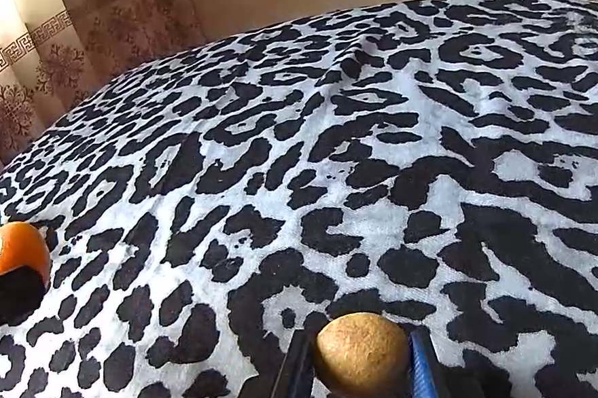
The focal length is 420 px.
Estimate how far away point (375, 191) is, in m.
0.22
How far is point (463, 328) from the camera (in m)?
0.16
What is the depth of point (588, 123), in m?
0.22
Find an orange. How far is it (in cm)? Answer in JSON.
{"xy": [15, 244], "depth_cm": 12.9}
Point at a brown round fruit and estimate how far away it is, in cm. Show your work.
Position in the image: (362, 355)
Opposite edges: (316, 357), (408, 357)
Apparent size = 408 - 316 = 92 px
Physical size ≈ 2.5 cm
Depth = focal length · physical size / apparent size = 420 · 2.5 / 92 = 11.4 cm
